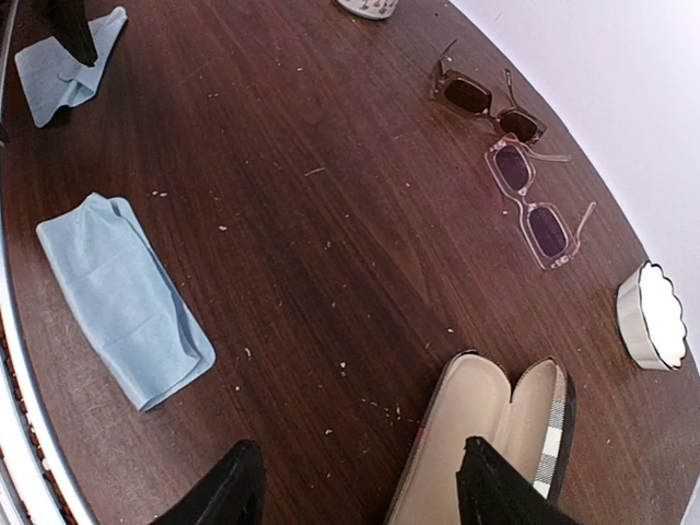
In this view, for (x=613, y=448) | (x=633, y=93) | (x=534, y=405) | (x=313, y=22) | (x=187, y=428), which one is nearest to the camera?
(x=187, y=428)

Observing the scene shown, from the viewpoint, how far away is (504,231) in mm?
342

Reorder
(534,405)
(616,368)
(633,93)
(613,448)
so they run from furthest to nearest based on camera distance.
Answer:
(633,93) → (616,368) → (613,448) → (534,405)

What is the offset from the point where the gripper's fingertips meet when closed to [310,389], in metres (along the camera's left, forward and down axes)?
(0.030, 0.127, 0.026)

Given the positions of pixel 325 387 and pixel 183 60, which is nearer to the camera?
pixel 325 387

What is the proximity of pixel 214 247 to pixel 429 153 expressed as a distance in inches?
8.69

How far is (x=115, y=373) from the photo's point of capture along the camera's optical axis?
171mm

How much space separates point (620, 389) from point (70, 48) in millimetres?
578

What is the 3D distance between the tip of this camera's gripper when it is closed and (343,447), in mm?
134

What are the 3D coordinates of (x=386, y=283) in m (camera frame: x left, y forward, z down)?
(-0.023, 0.269, 0.017)

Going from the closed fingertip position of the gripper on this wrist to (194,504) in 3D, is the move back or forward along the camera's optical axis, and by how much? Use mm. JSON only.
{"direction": "back", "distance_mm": 33}

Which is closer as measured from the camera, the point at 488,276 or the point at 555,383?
the point at 555,383

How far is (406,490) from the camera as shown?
0.640ft

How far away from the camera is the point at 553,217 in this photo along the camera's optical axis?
32.2 cm

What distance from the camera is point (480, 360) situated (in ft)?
0.826

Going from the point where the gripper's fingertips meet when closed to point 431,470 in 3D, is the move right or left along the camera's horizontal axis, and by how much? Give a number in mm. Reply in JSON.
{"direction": "right", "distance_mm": 47}

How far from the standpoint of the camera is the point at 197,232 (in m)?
0.233

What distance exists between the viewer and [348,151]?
31.0cm

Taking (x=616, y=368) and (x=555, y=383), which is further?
(x=616, y=368)

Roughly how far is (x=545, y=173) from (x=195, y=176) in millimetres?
398

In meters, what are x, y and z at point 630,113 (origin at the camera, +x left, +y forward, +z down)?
(-0.428, 0.435, -0.228)

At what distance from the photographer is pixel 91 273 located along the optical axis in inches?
7.54

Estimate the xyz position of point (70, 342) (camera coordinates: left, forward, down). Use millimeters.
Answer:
(171, 174, 50)

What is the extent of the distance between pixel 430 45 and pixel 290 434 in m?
0.497

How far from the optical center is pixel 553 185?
416mm

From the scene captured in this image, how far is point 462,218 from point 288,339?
0.192 m

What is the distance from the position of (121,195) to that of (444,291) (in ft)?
0.826
